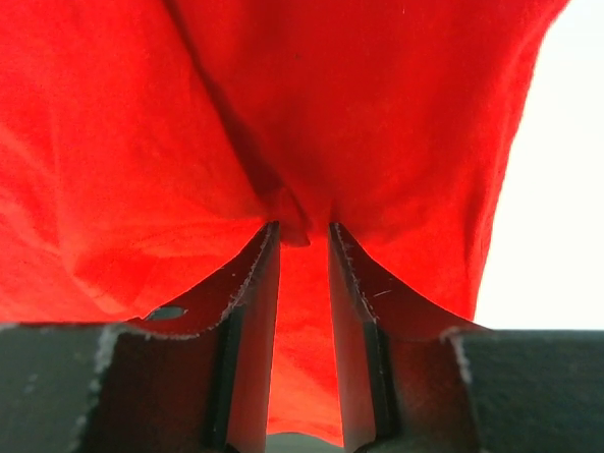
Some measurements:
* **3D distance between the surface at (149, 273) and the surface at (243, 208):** 7.1 cm
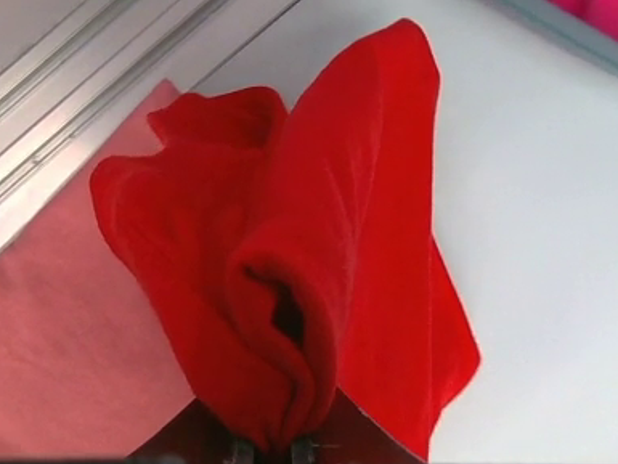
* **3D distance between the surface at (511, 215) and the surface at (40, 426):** 27.4 cm
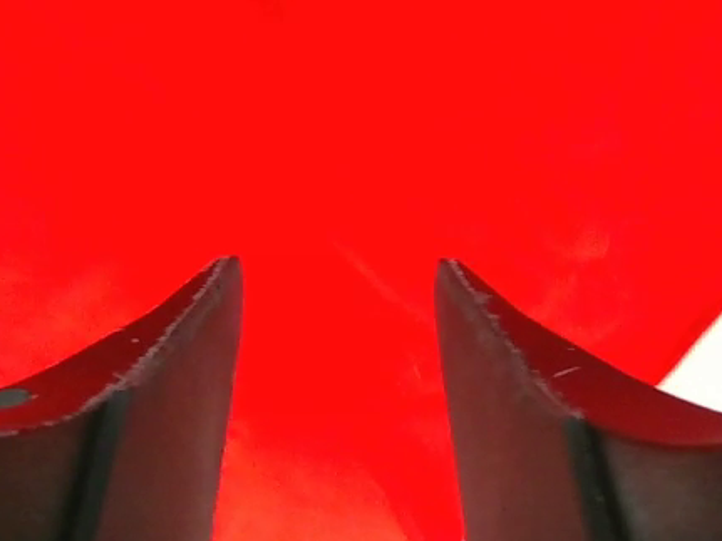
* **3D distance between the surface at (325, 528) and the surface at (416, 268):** 17.5 cm
